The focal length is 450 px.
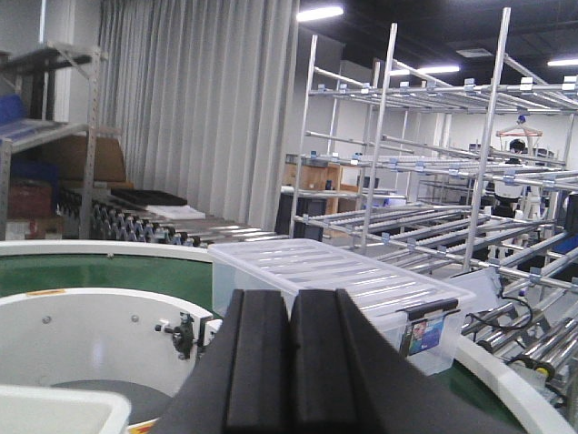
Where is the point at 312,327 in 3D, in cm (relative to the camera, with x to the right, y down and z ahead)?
(0.5, 2.4, 9.7)

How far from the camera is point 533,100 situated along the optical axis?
7.166 feet

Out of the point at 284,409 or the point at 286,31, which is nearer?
the point at 284,409

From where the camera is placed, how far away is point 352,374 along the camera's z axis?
0.277ft

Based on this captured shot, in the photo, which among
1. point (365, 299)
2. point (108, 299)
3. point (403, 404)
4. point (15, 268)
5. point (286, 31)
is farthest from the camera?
point (286, 31)

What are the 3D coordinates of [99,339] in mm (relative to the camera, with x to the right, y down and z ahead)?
(-485, 315, 1170)

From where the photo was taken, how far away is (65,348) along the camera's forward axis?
3.710 ft

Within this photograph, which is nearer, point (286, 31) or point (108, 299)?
point (108, 299)

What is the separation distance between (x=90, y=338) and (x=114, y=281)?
0.28 m

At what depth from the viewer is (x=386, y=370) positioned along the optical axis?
0.09 m

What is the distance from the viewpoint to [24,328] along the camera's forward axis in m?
1.07

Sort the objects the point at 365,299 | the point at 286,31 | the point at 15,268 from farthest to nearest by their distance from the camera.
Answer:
1. the point at 286,31
2. the point at 15,268
3. the point at 365,299

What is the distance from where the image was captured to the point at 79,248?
165.3 centimetres

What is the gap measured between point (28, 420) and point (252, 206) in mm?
2638

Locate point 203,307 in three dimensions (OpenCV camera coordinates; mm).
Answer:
(-242, 255, 1279)

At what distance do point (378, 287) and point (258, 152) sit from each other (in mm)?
2075

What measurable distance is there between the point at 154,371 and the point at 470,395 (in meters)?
0.74

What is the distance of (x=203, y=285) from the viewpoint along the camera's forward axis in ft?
4.82

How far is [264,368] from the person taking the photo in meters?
0.09

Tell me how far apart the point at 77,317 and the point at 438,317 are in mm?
864

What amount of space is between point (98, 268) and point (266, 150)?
5.301ft

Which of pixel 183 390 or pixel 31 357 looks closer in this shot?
pixel 183 390

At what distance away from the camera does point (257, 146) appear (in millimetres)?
2989
